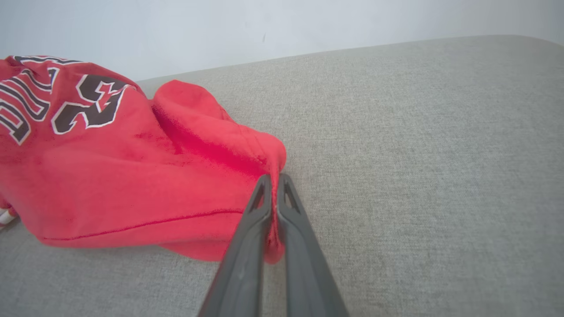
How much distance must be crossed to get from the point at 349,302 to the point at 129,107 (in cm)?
23.5

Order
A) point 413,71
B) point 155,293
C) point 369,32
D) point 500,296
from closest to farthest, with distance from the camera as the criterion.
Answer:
point 500,296, point 155,293, point 413,71, point 369,32

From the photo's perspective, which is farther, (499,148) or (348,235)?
(499,148)

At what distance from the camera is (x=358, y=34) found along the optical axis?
0.466m

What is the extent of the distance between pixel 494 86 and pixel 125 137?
1.117 feet

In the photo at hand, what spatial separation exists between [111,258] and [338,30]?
55.1cm

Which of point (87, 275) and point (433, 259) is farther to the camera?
point (87, 275)

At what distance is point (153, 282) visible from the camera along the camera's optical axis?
0.424ft

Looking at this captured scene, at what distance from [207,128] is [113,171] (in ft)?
0.248

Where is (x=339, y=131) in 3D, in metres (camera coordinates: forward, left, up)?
(0.182, -0.047, 0.037)

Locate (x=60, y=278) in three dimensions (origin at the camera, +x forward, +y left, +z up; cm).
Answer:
(14.3, 16.0, -7.4)

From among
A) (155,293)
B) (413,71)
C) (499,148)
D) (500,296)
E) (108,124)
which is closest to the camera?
(500,296)

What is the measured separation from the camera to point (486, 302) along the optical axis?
0.096m

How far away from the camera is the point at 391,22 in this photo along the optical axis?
44.3 cm

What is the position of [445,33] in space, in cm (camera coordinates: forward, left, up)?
(44.0, -34.4, 30.3)

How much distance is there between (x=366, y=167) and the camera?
0.506ft

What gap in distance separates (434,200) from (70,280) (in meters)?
0.249

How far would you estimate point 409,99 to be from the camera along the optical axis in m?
0.200

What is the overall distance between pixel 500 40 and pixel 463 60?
4.37 inches

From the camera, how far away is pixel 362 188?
14.4cm

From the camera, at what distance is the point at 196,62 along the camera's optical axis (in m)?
0.552

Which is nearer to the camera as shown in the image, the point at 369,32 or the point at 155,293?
the point at 155,293

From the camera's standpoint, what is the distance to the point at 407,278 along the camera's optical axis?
4.26 inches
